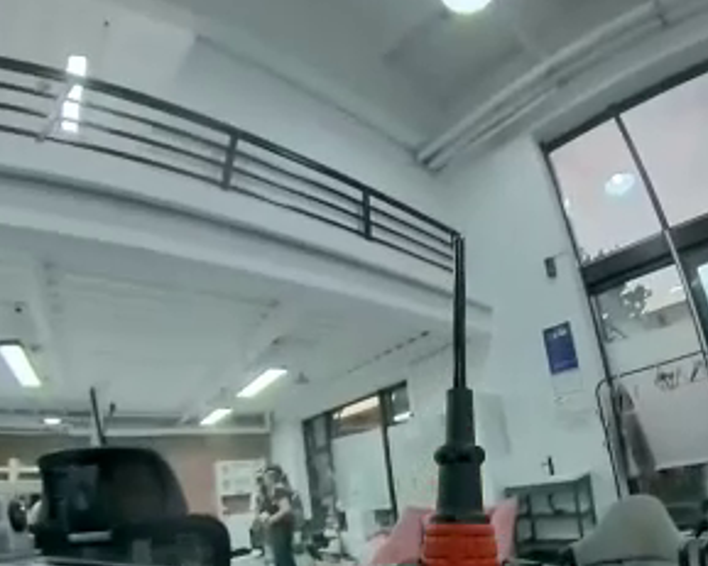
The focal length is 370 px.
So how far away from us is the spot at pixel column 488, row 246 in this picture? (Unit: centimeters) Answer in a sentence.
Along the camera's viewing axis, the spot at pixel column 488, row 246 is 405 centimeters out.
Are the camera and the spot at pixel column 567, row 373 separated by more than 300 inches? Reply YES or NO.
NO
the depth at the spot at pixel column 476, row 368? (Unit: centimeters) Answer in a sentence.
Measured from the camera, the spot at pixel column 476, row 368 is 374 centimeters away.
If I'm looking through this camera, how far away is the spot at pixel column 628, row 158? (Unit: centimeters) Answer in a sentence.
Seen from the camera, the spot at pixel column 628, row 158 lies at a depth of 320 centimeters.
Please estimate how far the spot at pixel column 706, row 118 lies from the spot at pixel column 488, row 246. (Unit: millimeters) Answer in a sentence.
The distance separating the spot at pixel column 706, row 118 and the spot at pixel column 488, row 246 is roughly 2704 millimeters.
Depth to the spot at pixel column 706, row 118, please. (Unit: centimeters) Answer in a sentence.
The spot at pixel column 706, row 118 has a depth from the camera of 260 centimeters.
